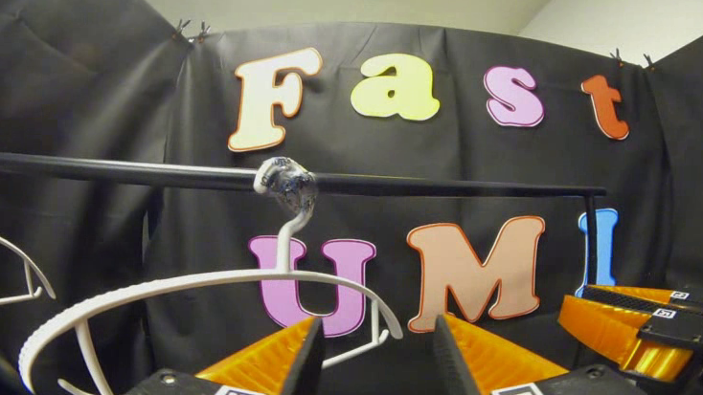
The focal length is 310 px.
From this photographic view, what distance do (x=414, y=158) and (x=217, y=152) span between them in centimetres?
52.9

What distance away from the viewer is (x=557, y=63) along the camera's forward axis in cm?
77.9

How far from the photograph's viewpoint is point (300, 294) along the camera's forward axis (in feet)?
2.256

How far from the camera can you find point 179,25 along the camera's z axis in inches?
34.84

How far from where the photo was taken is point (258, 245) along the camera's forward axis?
69.3 cm

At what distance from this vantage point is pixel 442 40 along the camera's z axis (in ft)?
2.644

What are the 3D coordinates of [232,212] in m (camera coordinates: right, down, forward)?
(-0.301, 0.047, 0.731)

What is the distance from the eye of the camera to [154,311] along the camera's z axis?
2.263 feet

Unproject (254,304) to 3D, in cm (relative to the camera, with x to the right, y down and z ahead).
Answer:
(-23.7, 29.4, 67.4)

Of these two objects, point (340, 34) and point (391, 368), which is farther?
point (340, 34)

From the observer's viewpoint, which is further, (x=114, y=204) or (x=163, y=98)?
(x=163, y=98)

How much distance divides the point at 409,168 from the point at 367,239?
0.207 metres

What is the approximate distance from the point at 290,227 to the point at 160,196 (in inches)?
29.25

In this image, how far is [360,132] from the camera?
73.3cm

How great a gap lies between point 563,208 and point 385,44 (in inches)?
29.42

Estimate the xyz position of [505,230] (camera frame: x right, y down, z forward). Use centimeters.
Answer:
(35.1, 9.3, 63.8)

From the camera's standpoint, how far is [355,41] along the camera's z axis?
0.836m

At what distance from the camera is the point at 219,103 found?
0.838 meters

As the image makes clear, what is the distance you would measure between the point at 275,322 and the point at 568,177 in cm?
85.3

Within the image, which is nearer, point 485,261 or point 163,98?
point 485,261

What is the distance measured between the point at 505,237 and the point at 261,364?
66.0 cm
